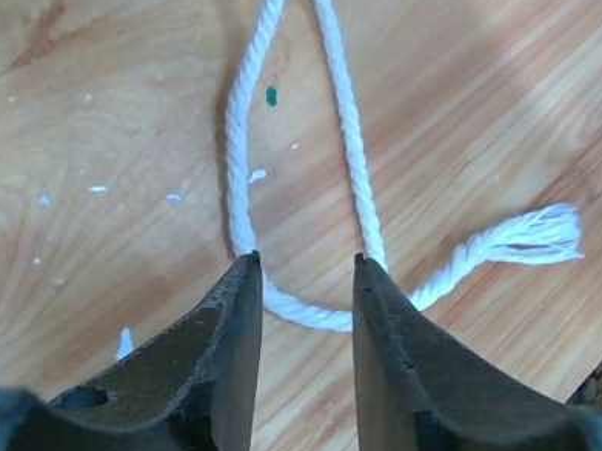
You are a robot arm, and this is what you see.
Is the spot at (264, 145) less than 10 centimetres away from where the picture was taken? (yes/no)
no

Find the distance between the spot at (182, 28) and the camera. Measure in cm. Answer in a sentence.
The camera sees the spot at (182, 28) at a depth of 19.4 centimetres.

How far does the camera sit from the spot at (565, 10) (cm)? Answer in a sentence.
The distance between the lens and the spot at (565, 10) is 25.4 centimetres.

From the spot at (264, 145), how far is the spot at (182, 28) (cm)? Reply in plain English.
Straight-line distance, the spot at (264, 145) to the spot at (182, 28): 4.2 centimetres.

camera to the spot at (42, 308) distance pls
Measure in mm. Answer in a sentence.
The depth of the spot at (42, 308) is 179 millimetres.

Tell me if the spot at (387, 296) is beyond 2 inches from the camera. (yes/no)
yes

